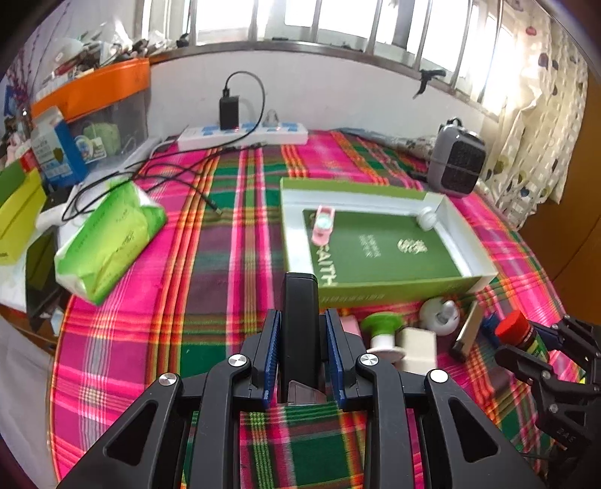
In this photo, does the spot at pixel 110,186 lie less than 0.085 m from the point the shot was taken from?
No.

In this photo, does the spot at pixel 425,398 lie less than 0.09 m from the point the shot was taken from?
Yes.

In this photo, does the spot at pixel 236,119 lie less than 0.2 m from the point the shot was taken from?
No.

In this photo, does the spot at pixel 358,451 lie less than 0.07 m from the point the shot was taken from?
No.

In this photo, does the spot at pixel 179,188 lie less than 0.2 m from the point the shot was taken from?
No.

